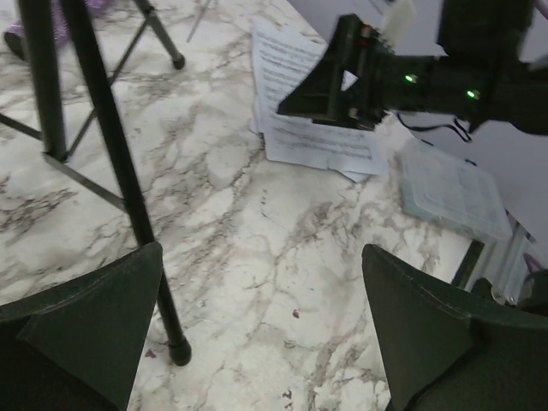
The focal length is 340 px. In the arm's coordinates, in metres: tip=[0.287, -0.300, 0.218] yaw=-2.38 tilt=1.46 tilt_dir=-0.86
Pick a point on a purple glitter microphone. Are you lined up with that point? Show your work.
Purple glitter microphone: pixel (15, 38)
Where the gripper would land if lowered vertically: (183, 333)
Error right in the picture ≈ -0.216 m
Error up in the picture ≈ 0.269 m
Picture right, in the arm's axes = (cos(yaw), sin(yaw)) = (cos(-2.38), sin(-2.38)) = (-0.724, -0.690)
Picture up, in the arm's axes = (-sin(yaw), cos(yaw)) = (0.690, -0.724)
Move = error right · picture right + error up · picture up = -0.216 · (-0.724, -0.690) + 0.269 · (0.690, -0.724) = (0.342, -0.046) m
Goal = tip + move = (0.287, -0.300) + (0.342, -0.046) = (0.629, -0.346) m
Length of the move = √(0.342² + (-0.046)²) = 0.345 m
Lined up (within 0.02 m)? 0.345 ≥ 0.02, so no
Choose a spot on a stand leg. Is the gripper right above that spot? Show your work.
Stand leg: pixel (40, 51)
Where the gripper would land if lowered vertically: (183, 333)
Error right in the picture ≈ -0.138 m
Error up in the picture ≈ 0.137 m
Picture right, in the arm's axes = (cos(yaw), sin(yaw)) = (cos(-2.38), sin(-2.38)) = (-0.724, -0.690)
Picture up, in the arm's axes = (-sin(yaw), cos(yaw)) = (0.690, -0.724)
Move = error right · picture right + error up · picture up = -0.138 · (-0.724, -0.690) + 0.137 · (0.690, -0.724) = (0.194, -0.004) m
Goal = tip + move = (0.287, -0.300) + (0.194, -0.004) = (0.481, -0.304) m
Length of the move = √(0.194² + (-0.004)²) = 0.194 m
Lined up (within 0.02 m)? 0.194 ≥ 0.02, so no
